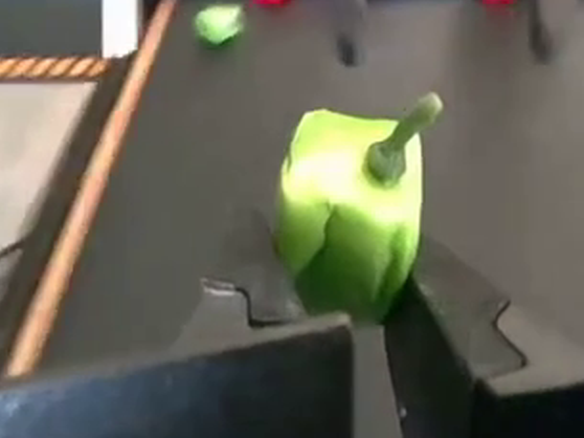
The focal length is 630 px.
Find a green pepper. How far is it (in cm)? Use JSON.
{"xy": [349, 175], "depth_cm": 8.8}
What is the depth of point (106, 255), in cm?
40.0
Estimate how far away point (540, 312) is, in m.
0.361
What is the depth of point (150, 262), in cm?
39.5
